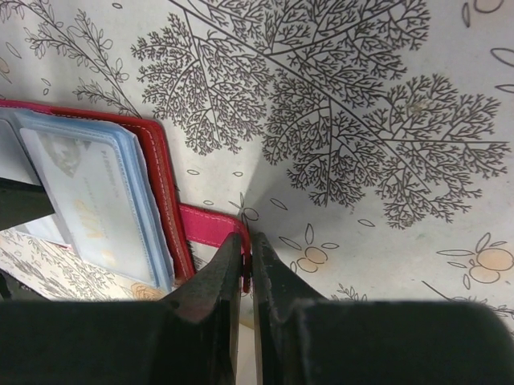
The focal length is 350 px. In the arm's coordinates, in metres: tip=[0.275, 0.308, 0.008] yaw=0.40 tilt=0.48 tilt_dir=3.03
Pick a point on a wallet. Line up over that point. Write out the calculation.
Wallet: at (192, 224)
Going straight down, the gripper lands at: (250, 234)
Gap right in the image: about -0.028 m
Gap up in the image: about -0.003 m
Image right, in the arm's axes = (cos(yaw), sin(yaw)) = (cos(0.40), sin(0.40)) = (0.921, 0.389)
Image up, in the arm's axes = (-sin(yaw), cos(yaw)) = (-0.389, 0.921)
Move = gap right * image right + gap up * image up = -0.028 * (0.921, 0.389) + (-0.003) * (-0.389, 0.921) = (-0.025, -0.014) m
Target = tip + move = (0.275, 0.308) + (-0.025, -0.014) = (0.250, 0.294) m
Length of the move = sqrt((-0.025)^2 + (-0.014)^2) = 0.029 m
Already lined up (within 0.02 m)? 0.029 >= 0.02, so no
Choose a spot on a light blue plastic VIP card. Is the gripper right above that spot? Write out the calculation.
Light blue plastic VIP card: at (83, 151)
Going straight down, the gripper lands at: (250, 234)
Gap right in the image: about -0.070 m
Gap up in the image: about 0.032 m
Image right, in the arm's axes = (cos(yaw), sin(yaw)) = (cos(0.40), sin(0.40)) = (0.921, 0.389)
Image up, in the arm's axes = (-sin(yaw), cos(yaw)) = (-0.389, 0.921)
Move = gap right * image right + gap up * image up = -0.070 * (0.921, 0.389) + 0.032 * (-0.389, 0.921) = (-0.077, 0.002) m
Target = tip + move = (0.275, 0.308) + (-0.077, 0.002) = (0.198, 0.310) m
Length of the move = sqrt((-0.077)^2 + 0.002^2) = 0.077 m
Lined up (within 0.02 m)? 0.077 >= 0.02, so no
